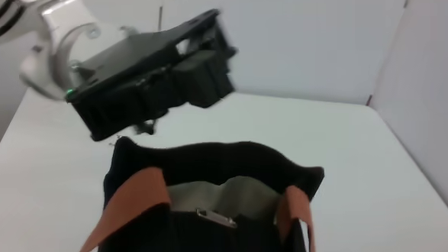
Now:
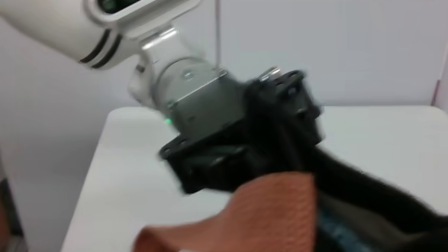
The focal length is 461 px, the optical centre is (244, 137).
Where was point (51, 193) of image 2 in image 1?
out of view
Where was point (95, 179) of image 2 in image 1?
[8, 150]
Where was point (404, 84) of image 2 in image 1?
[343, 82]
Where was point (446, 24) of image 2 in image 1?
[388, 26]
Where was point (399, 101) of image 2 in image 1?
[337, 99]
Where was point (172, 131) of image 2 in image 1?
hidden
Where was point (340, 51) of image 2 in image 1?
[283, 42]
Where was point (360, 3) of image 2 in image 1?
out of view
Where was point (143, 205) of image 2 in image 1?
[58, 184]
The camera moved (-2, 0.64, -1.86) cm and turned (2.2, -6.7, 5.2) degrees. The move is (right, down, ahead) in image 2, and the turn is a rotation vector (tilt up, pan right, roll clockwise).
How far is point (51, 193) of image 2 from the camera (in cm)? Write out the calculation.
Same point in image 1: out of view, so can't triangulate
Depth ≈ 88.9 cm
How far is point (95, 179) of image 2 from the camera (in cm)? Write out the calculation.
Same point in image 1: (8, 150)
Lens distortion: small
With the camera's turn undone = (8, 150) rotated by (-2.2, 6.7, -5.2) degrees = (75, 185)
Disparity in x = 75 - 95 = -20 px
Pixels from centre = 75 - 244 = -169 px
Depth = (focal length × move right - pixels from centre × move ahead) / disparity = (461 × (-2) - (-169) × (-1.86)) / (-20) = (-922 - 314.34) / (-20) = -1236.34 / (-20) = 61.8 cm
